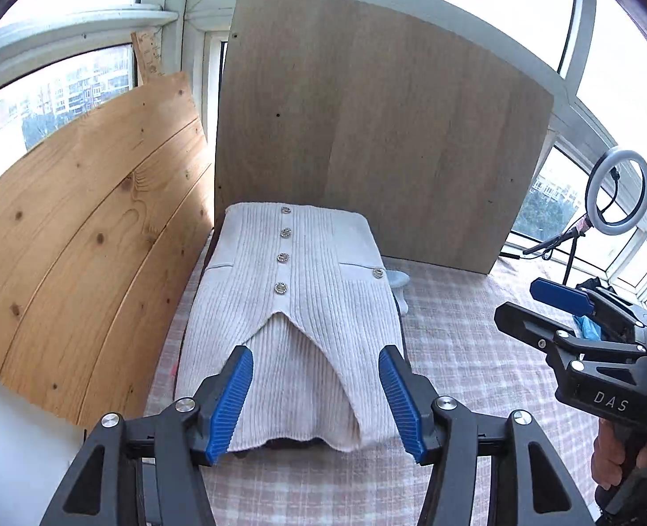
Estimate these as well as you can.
**Question:** What is the depth value of pixel [385, 415]? Reply in plain English.
**Answer:** Approximately 20.4 centimetres.

**Question:** What is the depth value of pixel [324, 103]? Reply in plain English.
**Answer:** Approximately 32.5 centimetres.

**Question:** What is the depth value of the cardigan at [294, 315]? Reply in plain English.
**Answer:** Approximately 22.3 centimetres.

**Question:** What is the depth value of pixel [110, 304]? Reply in plain English.
**Answer:** Approximately 21.7 centimetres.

**Question:** What is the depth value of pixel [297, 134]? Reply in plain English.
**Answer:** Approximately 34.9 centimetres.

**Question:** What is the depth value of pixel [279, 190]? Reply in plain English.
**Answer:** Approximately 39.7 centimetres.

**Question:** How far away does pixel [339, 201] sit from the point where this was shot? Reply in plain English.
**Answer:** Close to 41.0 centimetres.

